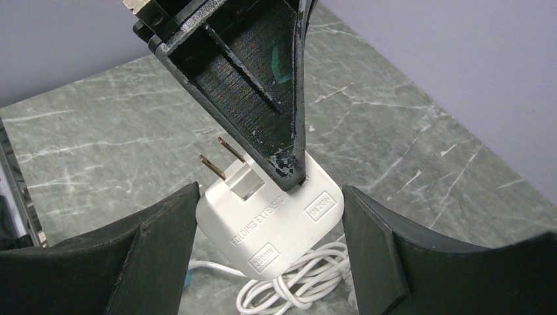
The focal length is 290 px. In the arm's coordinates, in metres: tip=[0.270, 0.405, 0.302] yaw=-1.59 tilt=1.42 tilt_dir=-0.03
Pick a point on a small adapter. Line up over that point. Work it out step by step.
Small adapter: pixel (263, 223)
Going straight down, the gripper lands at: (272, 191)
Error right in the picture ≈ -0.004 m
Error up in the picture ≈ -0.018 m
Picture right, in the arm's axes = (cos(yaw), sin(yaw)) = (cos(-1.59), sin(-1.59)) = (-0.019, -1.000)
Picture up, in the arm's axes = (-sin(yaw), cos(yaw)) = (1.000, -0.019)
Move = error right * picture right + error up * picture up = -0.004 * (-0.019, -1.000) + (-0.018) * (1.000, -0.019) = (-0.018, 0.004) m
Target = tip + move = (0.270, 0.405) + (-0.018, 0.004) = (0.252, 0.409) m
Length of the move = sqrt((-0.018)^2 + 0.004^2) = 0.018 m
Already lined up (within 0.02 m)? 0.018 < 0.02, so yes
